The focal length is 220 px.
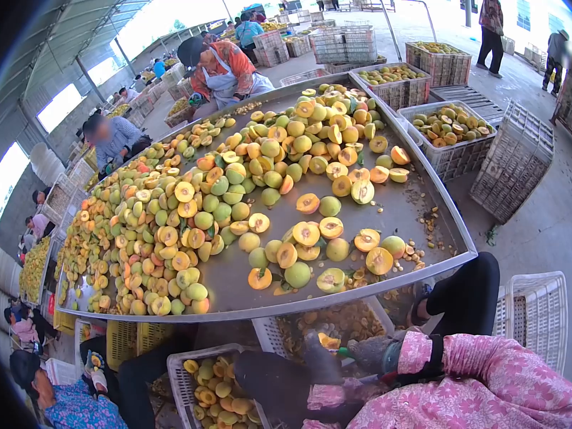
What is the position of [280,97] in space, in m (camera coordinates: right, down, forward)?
(-0.042, -0.622, 1.061)

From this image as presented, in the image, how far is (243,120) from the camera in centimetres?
107.0

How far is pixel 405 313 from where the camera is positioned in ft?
2.323

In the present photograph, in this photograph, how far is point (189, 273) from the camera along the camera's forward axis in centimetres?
58.3

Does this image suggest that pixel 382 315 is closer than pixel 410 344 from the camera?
No

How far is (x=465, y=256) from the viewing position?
370 millimetres

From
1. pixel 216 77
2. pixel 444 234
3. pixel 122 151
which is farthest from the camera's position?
pixel 122 151

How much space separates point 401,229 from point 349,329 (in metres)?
0.325

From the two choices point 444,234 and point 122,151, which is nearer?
point 444,234

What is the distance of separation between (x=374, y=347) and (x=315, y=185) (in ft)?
1.691

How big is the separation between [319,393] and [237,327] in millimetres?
685

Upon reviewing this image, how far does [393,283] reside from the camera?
0.406 metres

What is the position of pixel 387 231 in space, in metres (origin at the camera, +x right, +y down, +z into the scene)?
(0.260, 0.043, 0.524)

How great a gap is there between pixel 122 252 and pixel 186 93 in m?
1.612

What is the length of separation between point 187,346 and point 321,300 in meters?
0.859

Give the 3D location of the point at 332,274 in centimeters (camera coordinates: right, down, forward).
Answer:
(10.4, 13.6, 47.8)

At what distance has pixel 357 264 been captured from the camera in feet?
1.635

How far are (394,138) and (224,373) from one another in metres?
1.036

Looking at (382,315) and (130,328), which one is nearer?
(382,315)

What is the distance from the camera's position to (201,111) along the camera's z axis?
4.303ft

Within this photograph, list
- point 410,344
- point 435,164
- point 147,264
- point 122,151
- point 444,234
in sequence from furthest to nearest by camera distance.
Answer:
point 122,151 > point 435,164 > point 147,264 > point 444,234 > point 410,344

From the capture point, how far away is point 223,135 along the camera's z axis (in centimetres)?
104.4

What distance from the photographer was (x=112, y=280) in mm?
727
